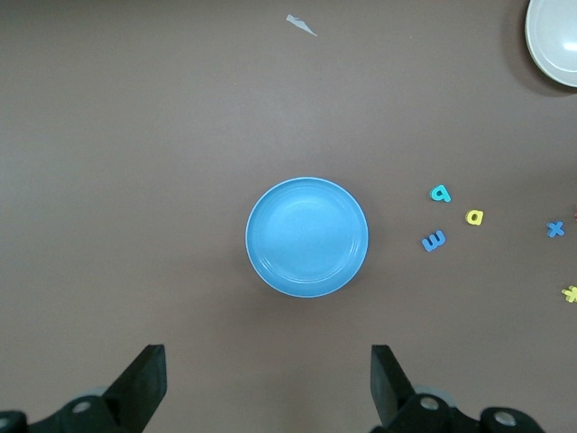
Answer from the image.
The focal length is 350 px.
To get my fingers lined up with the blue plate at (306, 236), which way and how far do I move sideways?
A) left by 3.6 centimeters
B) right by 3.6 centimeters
B)
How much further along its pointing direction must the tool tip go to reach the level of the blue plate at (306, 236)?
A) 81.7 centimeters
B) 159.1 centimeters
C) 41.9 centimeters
C)
